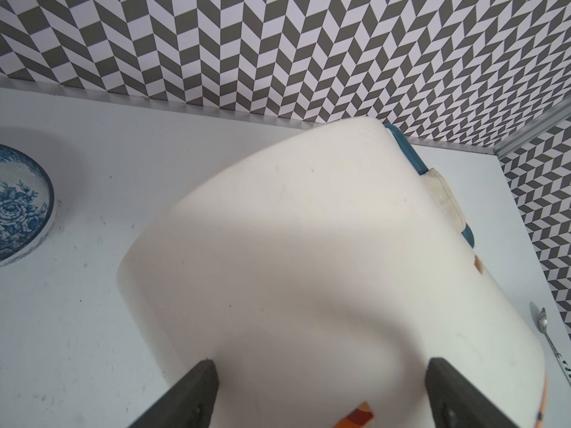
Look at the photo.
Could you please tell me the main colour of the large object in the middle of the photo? White or off-white
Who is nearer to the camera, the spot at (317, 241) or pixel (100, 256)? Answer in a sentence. Comparing how far the spot at (317, 241) and pixel (100, 256) are from the camera, the nearer is the spot at (317, 241).
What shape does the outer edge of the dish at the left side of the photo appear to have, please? Round
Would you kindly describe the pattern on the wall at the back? The wall has a repeating geometric pattern of dark grey and white slanted blocks arranged in zigzags.
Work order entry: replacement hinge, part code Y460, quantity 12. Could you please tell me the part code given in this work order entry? The part code given in the entry is Y460.
